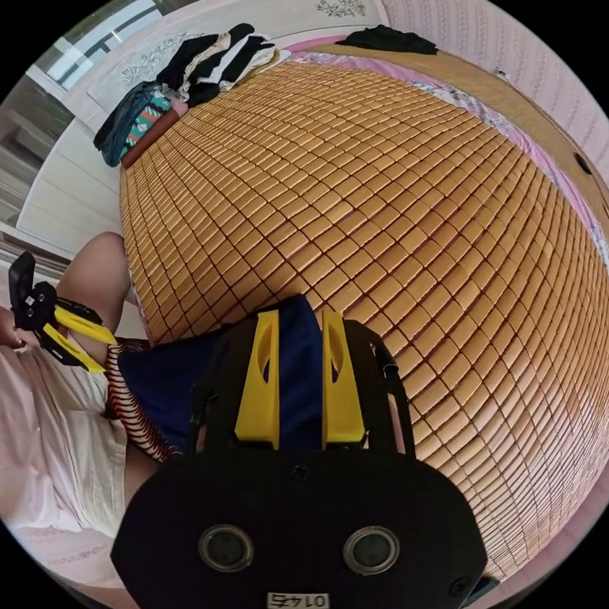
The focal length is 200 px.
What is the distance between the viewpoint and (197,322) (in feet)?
0.832

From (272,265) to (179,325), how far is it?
6.34 inches

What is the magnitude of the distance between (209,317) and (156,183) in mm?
416

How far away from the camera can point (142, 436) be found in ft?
0.854

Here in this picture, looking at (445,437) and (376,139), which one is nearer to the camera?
(445,437)

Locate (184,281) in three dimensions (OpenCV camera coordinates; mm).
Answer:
(-183, -36, 275)

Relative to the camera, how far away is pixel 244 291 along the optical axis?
0.248 meters

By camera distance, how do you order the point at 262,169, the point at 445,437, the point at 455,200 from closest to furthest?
the point at 445,437 < the point at 455,200 < the point at 262,169

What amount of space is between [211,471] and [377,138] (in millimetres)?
429

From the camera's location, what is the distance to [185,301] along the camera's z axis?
0.265 metres

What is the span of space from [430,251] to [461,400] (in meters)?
0.176

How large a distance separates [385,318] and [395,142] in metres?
0.301

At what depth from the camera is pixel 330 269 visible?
233mm

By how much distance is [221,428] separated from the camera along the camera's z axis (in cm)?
5.6

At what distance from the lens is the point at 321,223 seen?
0.250m

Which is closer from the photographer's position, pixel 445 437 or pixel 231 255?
pixel 445 437

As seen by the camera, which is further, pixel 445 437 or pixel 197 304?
pixel 197 304

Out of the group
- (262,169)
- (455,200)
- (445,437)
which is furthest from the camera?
(262,169)

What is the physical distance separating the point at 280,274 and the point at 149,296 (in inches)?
9.48

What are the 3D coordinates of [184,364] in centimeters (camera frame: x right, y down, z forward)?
(-15.4, 7.7, 22.6)

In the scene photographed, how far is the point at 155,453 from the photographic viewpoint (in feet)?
0.828

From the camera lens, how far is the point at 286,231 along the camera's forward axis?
0.255m

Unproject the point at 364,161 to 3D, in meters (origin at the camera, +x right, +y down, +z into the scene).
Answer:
(0.093, -0.220, 0.261)
